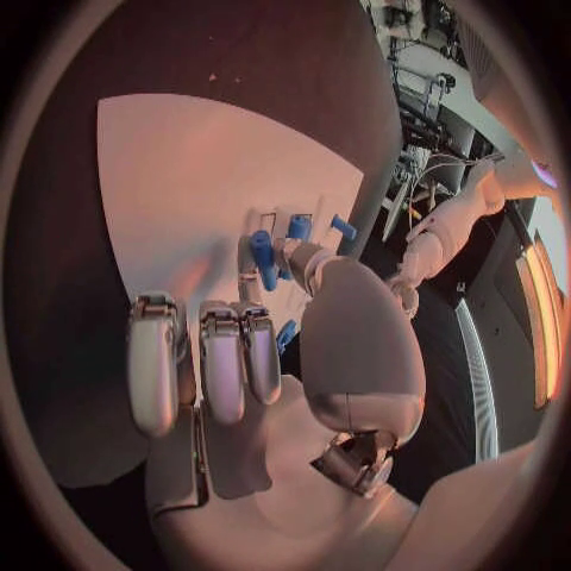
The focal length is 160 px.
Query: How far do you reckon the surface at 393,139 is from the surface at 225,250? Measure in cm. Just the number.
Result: 54.9
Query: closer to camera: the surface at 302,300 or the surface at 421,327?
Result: surface at 302,300
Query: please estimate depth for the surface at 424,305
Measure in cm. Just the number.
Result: 150.4
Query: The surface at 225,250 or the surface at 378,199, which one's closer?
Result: surface at 225,250
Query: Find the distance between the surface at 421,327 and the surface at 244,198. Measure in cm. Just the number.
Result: 190.8
